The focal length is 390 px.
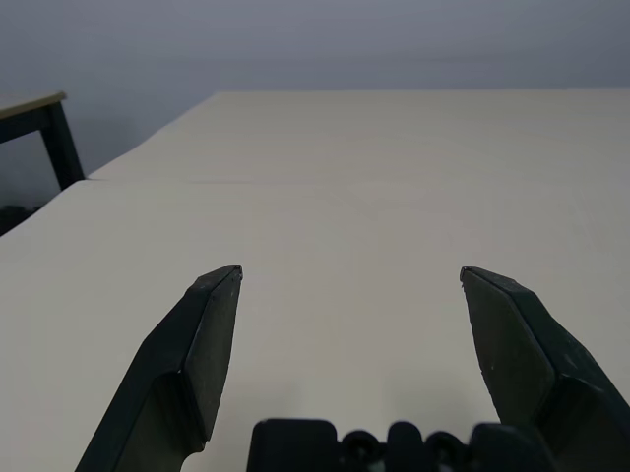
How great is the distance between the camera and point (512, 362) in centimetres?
8.9

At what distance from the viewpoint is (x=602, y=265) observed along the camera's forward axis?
0.985 ft

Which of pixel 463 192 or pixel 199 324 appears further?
pixel 463 192

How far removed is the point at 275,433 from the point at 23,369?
214 millimetres

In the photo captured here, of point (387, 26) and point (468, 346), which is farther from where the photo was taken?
point (387, 26)

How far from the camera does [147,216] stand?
364 mm

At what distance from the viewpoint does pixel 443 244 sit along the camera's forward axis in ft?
1.071

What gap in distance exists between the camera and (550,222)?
1.187 ft

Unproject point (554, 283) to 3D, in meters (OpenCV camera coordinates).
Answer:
(0.174, 0.032, 0.279)

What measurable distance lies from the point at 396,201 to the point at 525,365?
32.7cm

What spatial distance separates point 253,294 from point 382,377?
0.105 m

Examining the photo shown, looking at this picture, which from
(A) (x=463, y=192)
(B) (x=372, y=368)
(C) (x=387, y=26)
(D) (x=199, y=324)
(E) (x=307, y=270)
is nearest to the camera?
(D) (x=199, y=324)

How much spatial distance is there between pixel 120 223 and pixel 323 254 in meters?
0.190

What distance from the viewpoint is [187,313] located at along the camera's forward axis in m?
0.088

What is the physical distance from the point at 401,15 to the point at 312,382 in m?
0.807

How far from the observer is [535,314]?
0.291 ft

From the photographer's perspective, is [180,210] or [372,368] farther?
[180,210]

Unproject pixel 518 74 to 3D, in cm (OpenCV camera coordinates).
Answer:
(42.7, -34.6, 80.6)

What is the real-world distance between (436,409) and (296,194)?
10.67 inches

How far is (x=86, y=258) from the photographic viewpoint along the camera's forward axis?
0.304 meters

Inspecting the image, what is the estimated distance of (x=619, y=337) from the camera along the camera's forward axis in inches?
9.15

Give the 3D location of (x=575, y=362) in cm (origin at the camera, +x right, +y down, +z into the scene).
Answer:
(5.1, 2.4, 7.5)

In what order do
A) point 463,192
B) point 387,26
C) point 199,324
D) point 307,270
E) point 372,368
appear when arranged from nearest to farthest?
point 199,324
point 372,368
point 307,270
point 463,192
point 387,26
